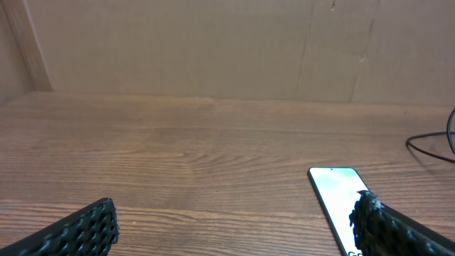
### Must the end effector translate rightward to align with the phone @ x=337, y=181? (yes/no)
yes

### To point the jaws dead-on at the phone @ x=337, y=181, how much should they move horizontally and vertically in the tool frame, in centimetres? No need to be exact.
16 right and 15 down

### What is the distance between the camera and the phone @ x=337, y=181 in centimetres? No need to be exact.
34

